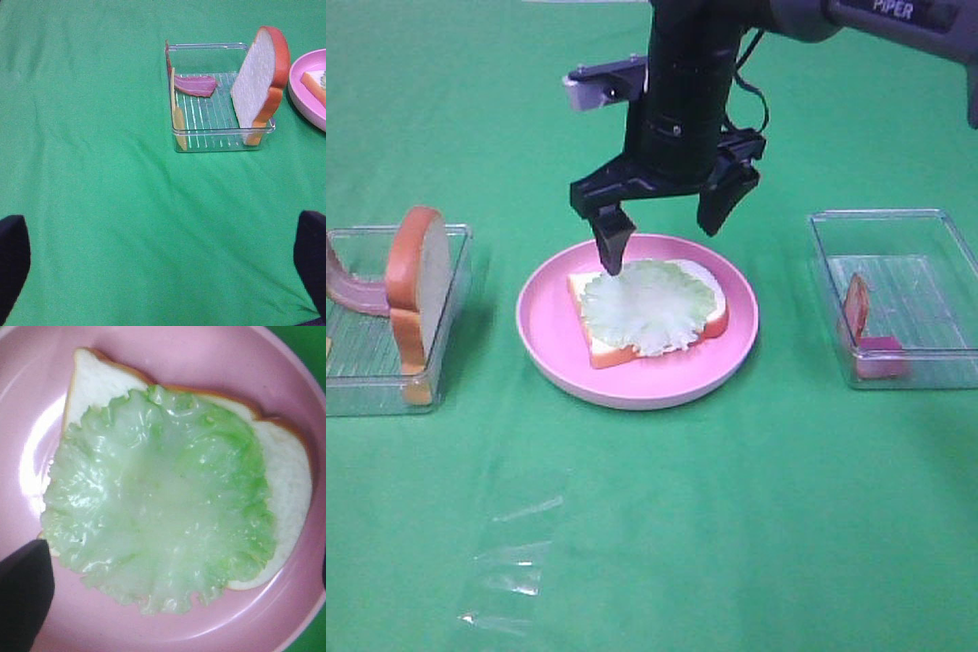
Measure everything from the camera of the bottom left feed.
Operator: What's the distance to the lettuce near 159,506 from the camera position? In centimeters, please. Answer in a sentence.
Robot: From the viewpoint of this photo, the lettuce near 159,506 is 17.9 centimeters away.
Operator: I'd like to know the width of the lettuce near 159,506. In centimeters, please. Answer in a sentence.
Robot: The lettuce near 159,506 is roughly 11.2 centimeters across.
